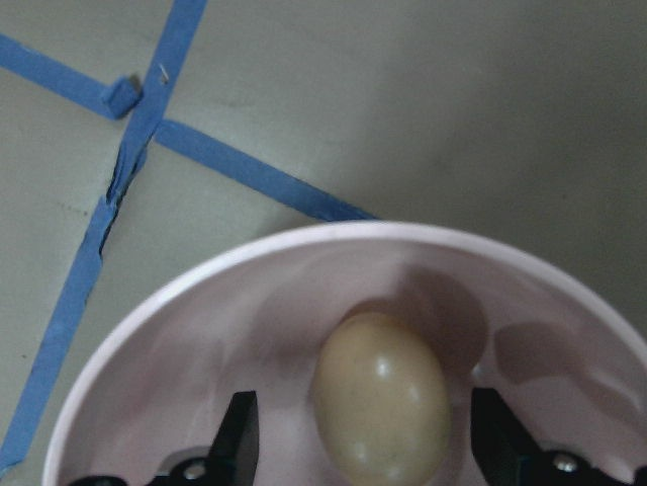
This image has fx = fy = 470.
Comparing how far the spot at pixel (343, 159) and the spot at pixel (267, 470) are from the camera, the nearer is the spot at pixel (267, 470).
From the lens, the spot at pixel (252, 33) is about 0.152 m away.
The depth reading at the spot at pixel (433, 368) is 0.145 m.
